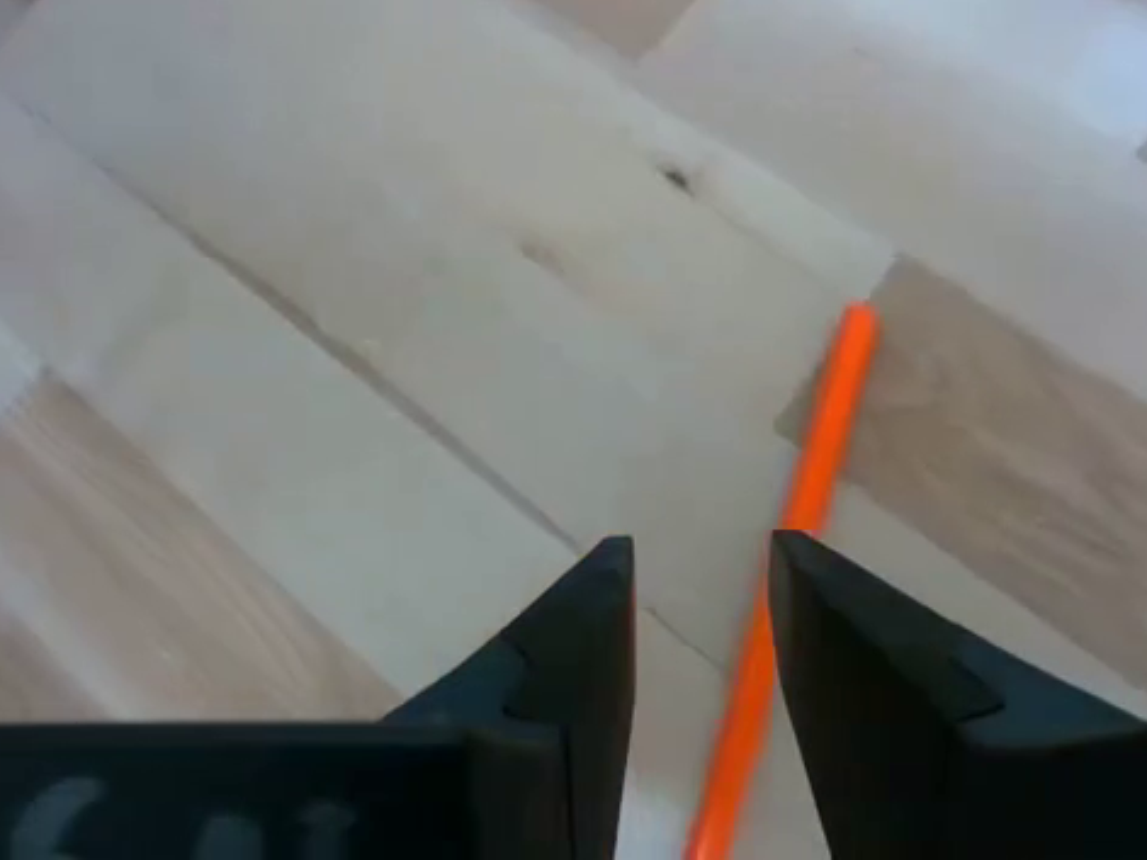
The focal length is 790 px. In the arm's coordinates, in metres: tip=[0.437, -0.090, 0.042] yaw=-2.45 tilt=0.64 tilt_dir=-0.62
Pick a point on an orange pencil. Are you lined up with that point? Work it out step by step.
Orange pencil: at (739, 742)
Going straight down, the gripper lands at: (723, 591)
Gap right in the image ≈ 0.003 m
Gap up in the image ≈ -0.028 m
Image right, in the arm's axes = (cos(yaw), sin(yaw)) = (cos(-2.45), sin(-2.45)) = (-0.770, -0.638)
Image up, in the arm's axes = (-sin(yaw), cos(yaw)) = (0.638, -0.770)
Move = gap right × image right + gap up × image up = 0.003 × (-0.770, -0.638) + (-0.028) × (0.638, -0.770) = (-0.020, 0.020) m
Target = tip + move = (0.437, -0.090) + (-0.020, 0.020) = (0.417, -0.070) m
Distance to move = √((-0.020)² + 0.020²) = 0.028 m
Lined up (within 0.02 m)? 0.028 ≥ 0.02, so no
